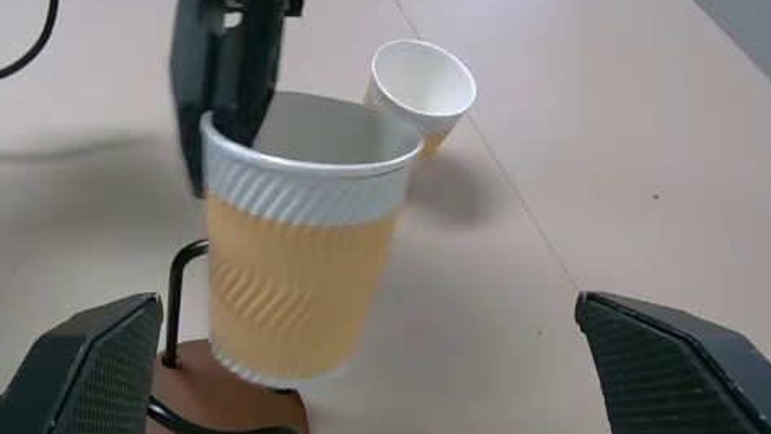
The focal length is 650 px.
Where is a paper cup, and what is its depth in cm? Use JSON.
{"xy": [303, 204], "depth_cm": 18.8}
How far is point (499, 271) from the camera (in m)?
0.454
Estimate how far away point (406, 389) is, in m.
0.385
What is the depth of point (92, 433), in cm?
7.3
